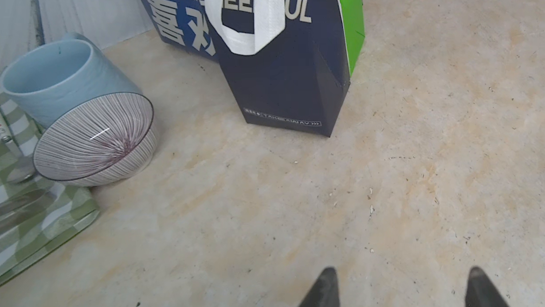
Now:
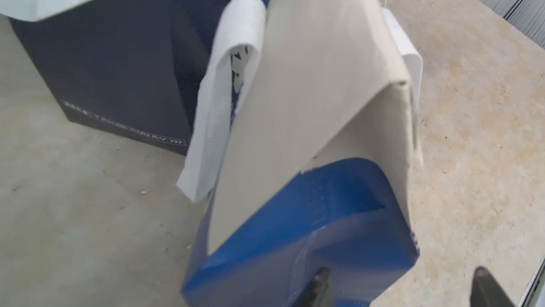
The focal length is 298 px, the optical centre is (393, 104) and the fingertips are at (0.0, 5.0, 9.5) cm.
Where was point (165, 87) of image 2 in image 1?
[308, 86]
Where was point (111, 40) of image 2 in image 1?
[276, 60]
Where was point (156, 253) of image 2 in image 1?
[312, 199]
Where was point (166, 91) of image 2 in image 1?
[308, 89]
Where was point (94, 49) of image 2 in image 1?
[266, 69]
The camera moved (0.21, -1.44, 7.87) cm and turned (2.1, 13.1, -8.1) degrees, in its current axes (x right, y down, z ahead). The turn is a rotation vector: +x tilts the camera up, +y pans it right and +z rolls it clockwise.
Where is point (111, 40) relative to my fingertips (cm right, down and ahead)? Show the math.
Same point in image 1: (276, 60)
Lens distortion: small
Without the rotation = (276, 60) rotated by (-2.1, -13.1, 8.1) degrees = (197, 43)
Disparity in x = 197 - 111 = 86 px
Pixels from centre = 197 - 393 = -196 px
Depth = (focal length × move right - pixels from centre × move ahead) / disparity = (298 × 0.21 - (-196) × 7.87) / 86 = (62.58 - (-1542.52)) / 86 = 1605.1 / 86 = 18.7 cm
Right of the camera ≈ -17.7 cm
Down from the camera ≈ -3.8 cm
From the fingertips = (right, down, depth) - fingertips = (-17.7, -3.8, 18.7) - (0.0, 5.0, 9.5) = (-17.7, -8.8, 9.2) cm
Is that point where the fingertips would close? no
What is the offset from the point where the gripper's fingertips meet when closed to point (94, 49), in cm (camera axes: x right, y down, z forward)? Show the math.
Same point in image 1: (266, 69)
Lens distortion: small
Without the rotation = (266, 69) rotated by (-2.1, -13.1, 8.1) degrees = (183, 51)
Disparity in x = 183 - 94 = 89 px
Pixels from centre = 183 - 393 = -210 px
Depth = (focal length × move right - pixels from centre × move ahead) / disparity = (298 × 0.21 - (-210) × 7.87) / 89 = (62.58 - (-1652.7)) / 89 = 1715.28 / 89 = 19.3 cm
Right of the camera ≈ -19.5 cm
Down from the camera ≈ -3.3 cm
From the fingertips = (right, down, depth) - fingertips = (-19.5, -3.3, 19.3) - (0.0, 5.0, 9.5) = (-19.5, -8.3, 9.8) cm
Is that point where the fingertips would close? no
